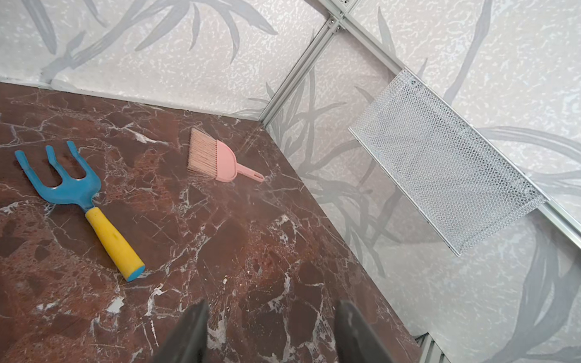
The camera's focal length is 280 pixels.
Input: By what amount is point column 385, row 102 deeper than point column 130, row 202? A rough figure will do. Reply in plain English.
Output: The extra depth of point column 385, row 102 over point column 130, row 202 is 27 cm.
Input: distance from camera to point column 347, row 112? A rough figure will do. Reply in plain English.
Output: Measured from the camera, point column 347, row 112 is 82 cm away.
Input: From this vantage point, how far off is point column 271, row 329? A rough figure will do. Reply in plain English.
Output: Relative to the camera, point column 271, row 329 sits at a depth of 45 cm.
Input: How far into the scene is point column 516, row 276, counting from the camera? A rough figure will do. Reply in plain English.
Output: From where the picture was taken, point column 516, row 276 is about 64 cm away.
Input: Say the depth of point column 463, row 232. A rough figure will do. Reply in plain English.
Output: The z-distance from the camera to point column 463, row 232 is 61 cm.
Input: If I'm looking through this camera, how far away is point column 381, row 329? A rough figure will do. Reply in plain English.
Output: The camera's distance to point column 381, row 329 comes out to 63 cm.
